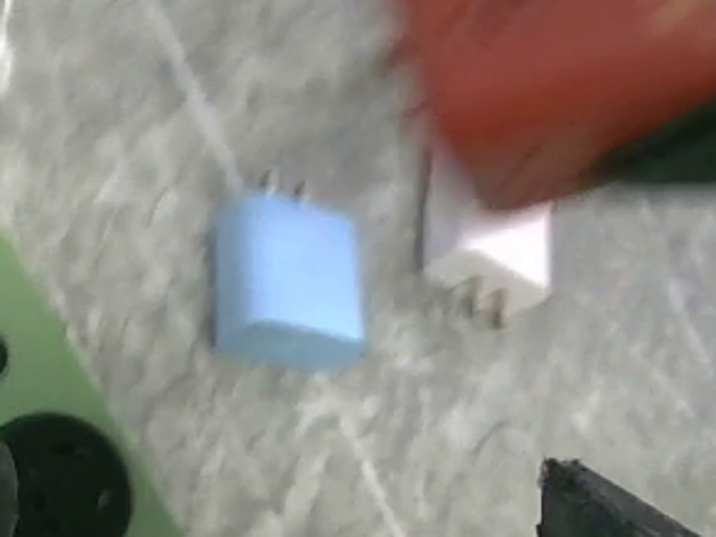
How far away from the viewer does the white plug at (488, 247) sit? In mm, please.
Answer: ~335 millimeters
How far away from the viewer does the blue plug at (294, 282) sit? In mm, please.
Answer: ~274 millimeters
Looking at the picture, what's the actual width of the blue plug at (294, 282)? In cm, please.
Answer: ~4.5 centimeters
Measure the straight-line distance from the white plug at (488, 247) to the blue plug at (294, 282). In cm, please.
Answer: ~9.1 centimeters
